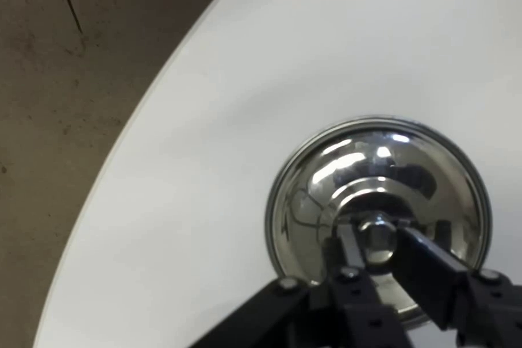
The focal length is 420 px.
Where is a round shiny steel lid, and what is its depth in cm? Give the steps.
Position in the image: (379, 160)
Opposite edges: (266, 207), (484, 186)
Span in the image = sqrt((484 - 266)**2 + (207 - 186)**2) = 219 px
Physical span ~ 9.4 cm
Distance from the camera = focal length * physical span / span in the image = 420 * 9.4 / 219 = 18.0 cm
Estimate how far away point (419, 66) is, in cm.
17.4
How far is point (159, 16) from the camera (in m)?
0.937
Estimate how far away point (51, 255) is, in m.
1.072
